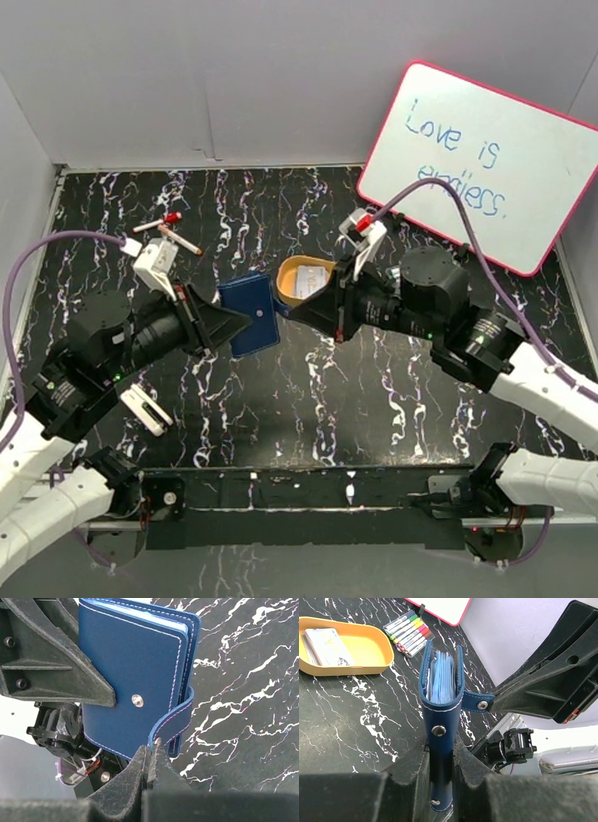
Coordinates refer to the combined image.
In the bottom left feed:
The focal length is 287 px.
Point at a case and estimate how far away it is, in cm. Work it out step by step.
Pixel: (134, 688)
Opposite edges: (125, 758), (140, 602)
Size in pixels = √((140 - 125)² + (758 - 602)²) = 157 px
Physical size ≈ 10.5 cm
Depth = focal length · physical size / size in pixels = 287 · 10.5 / 157 = 19.2 cm
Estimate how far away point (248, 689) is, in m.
0.468
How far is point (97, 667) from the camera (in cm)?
18.1
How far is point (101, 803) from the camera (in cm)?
7.3
